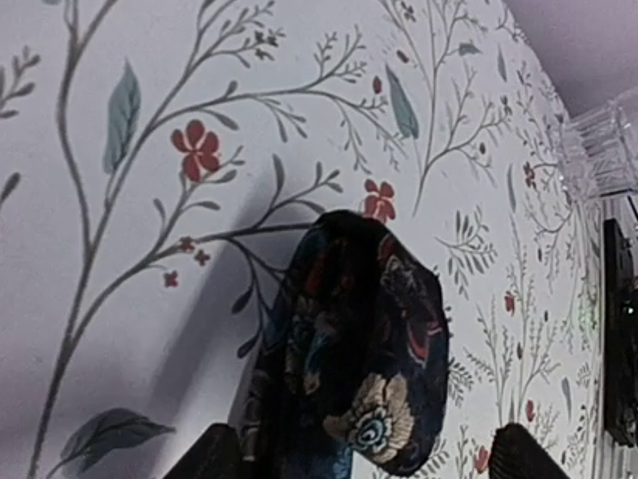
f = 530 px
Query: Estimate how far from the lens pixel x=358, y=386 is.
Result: 4.2 inches.
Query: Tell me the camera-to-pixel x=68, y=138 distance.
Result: 4.2 inches.
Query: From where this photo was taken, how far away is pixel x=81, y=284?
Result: 4.1 inches.
